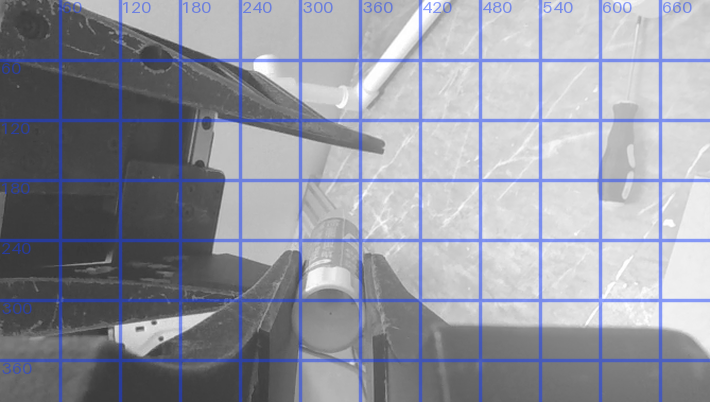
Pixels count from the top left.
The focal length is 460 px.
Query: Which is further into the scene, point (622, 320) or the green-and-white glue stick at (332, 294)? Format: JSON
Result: {"value": "point (622, 320)"}
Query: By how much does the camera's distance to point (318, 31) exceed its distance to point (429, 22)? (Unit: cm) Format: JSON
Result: {"value_cm": 13.1}
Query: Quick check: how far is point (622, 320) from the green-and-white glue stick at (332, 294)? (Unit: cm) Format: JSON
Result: {"value_cm": 35.0}
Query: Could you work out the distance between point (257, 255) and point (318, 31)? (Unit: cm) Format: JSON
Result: {"value_cm": 42.8}
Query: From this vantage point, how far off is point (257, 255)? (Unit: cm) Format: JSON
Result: {"value_cm": 88.6}
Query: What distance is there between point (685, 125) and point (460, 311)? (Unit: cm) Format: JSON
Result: {"value_cm": 29.1}
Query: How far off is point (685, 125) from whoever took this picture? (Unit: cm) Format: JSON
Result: {"value_cm": 34.1}
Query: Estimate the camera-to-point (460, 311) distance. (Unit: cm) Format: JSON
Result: {"value_cm": 52.9}
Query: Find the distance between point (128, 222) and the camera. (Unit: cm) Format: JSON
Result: {"value_cm": 17.5}
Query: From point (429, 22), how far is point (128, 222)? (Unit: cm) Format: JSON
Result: {"value_cm": 49.2}
